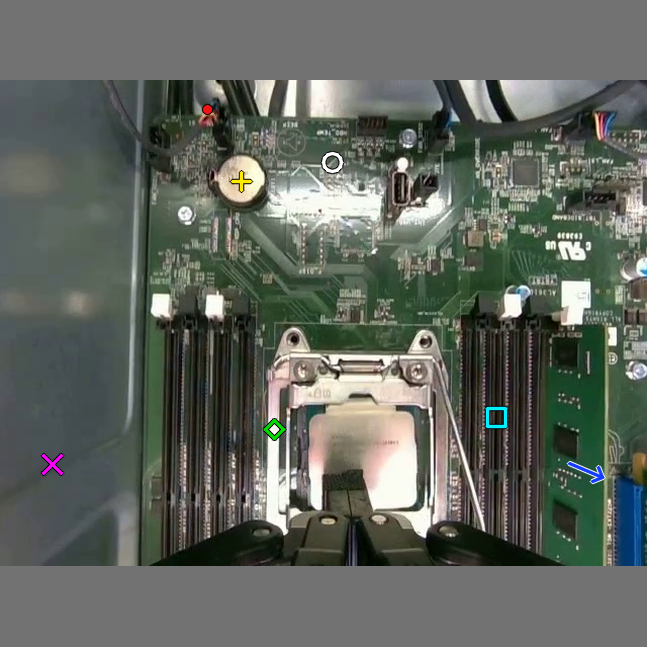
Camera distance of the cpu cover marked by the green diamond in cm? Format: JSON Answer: {"result_cm": 16.6}
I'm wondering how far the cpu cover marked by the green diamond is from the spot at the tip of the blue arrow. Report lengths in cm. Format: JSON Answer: {"result_cm": 12.1}
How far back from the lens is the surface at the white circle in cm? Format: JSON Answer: {"result_cm": 17.2}
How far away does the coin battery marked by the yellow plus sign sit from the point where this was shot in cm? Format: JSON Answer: {"result_cm": 16.5}
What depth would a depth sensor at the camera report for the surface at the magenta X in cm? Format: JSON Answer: {"result_cm": 11.4}
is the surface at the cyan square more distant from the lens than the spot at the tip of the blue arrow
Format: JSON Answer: {"result": true}
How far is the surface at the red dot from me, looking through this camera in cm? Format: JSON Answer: {"result_cm": 18.9}
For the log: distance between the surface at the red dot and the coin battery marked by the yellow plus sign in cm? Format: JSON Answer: {"result_cm": 5.3}
